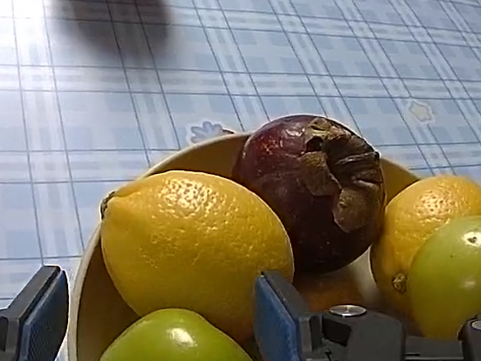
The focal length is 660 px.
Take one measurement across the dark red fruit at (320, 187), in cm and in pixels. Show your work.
Actual size: about 5.9 cm
Edges: (273, 120), (364, 249)
Apparent size = sqrt((364 - 273)^2 + (249 - 120)^2) = 158 px
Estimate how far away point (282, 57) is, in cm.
35.8
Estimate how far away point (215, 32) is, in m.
0.356
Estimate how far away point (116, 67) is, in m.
0.317
